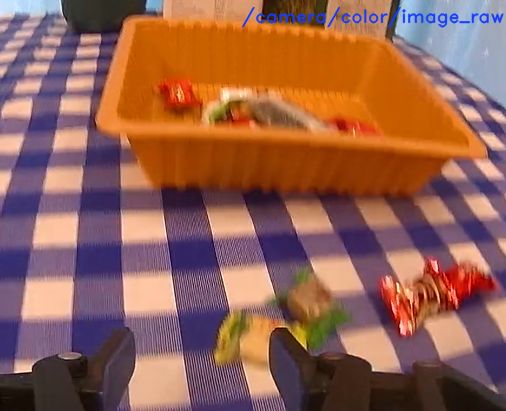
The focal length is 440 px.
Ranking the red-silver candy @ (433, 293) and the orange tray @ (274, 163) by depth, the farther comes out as the orange tray.
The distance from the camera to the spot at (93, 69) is 44.9 cm.
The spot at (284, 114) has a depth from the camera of 36.0 cm.
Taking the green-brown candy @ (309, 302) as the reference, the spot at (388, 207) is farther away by 10.0 cm.
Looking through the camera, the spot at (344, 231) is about 29.5 cm away.
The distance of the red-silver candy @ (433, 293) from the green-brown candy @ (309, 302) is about 8.0 cm.
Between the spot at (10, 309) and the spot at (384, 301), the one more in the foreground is the spot at (10, 309).
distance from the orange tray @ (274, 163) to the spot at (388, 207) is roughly 9.9 cm
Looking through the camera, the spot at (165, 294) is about 23.3 cm away.
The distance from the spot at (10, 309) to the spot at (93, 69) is 32.5 cm.
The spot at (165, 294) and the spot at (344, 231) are 13.0 cm apart.
